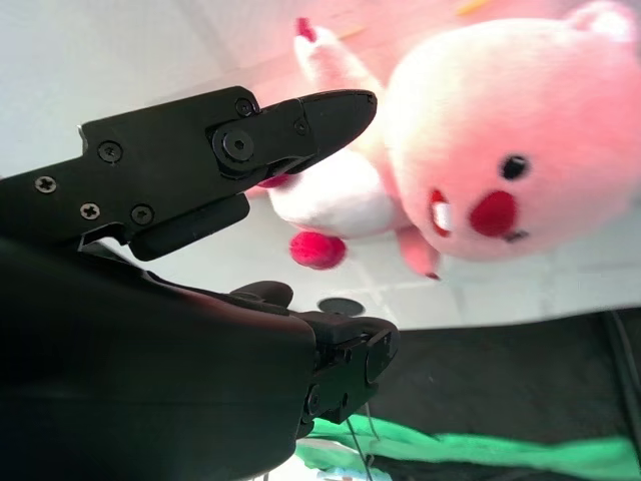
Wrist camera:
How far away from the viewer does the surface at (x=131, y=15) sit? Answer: 19.9 cm
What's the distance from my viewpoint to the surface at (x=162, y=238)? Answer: 7.4 cm
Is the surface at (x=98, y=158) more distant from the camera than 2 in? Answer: Yes
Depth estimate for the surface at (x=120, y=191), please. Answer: 6.8 cm
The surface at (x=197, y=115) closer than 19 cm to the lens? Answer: Yes
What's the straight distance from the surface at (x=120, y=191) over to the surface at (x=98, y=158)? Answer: 0.6 cm
